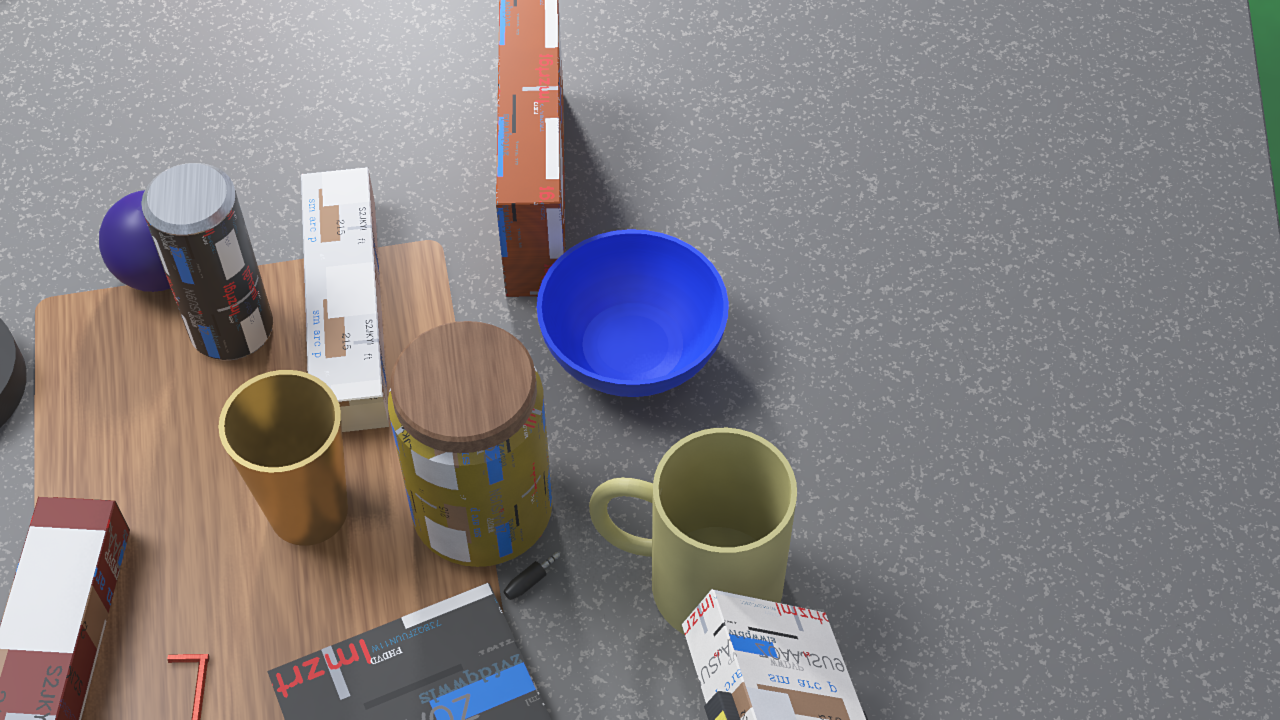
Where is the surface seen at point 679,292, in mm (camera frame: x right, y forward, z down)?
(25, 1107, -43)

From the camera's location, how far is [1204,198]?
1171 millimetres

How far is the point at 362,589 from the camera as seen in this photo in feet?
3.299

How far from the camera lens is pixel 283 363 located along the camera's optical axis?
3.589 ft

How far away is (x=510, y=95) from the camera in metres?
1.096

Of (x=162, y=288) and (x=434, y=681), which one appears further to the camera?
(x=162, y=288)

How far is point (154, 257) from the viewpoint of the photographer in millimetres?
1080

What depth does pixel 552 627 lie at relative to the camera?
994 millimetres

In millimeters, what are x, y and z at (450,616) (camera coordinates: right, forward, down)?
(-107, 985, 144)

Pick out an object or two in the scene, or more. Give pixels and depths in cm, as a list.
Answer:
- plug (528, 578): 100.0 cm
- box (530, 143): 107.3 cm

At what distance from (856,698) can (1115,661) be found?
182 millimetres

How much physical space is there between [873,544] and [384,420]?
0.302 m

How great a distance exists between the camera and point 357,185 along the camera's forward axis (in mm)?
1130

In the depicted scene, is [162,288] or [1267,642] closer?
[1267,642]

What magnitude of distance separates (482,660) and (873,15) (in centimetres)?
57.1

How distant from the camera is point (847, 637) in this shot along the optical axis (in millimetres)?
990

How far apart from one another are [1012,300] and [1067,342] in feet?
0.148

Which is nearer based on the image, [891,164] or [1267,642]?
[1267,642]
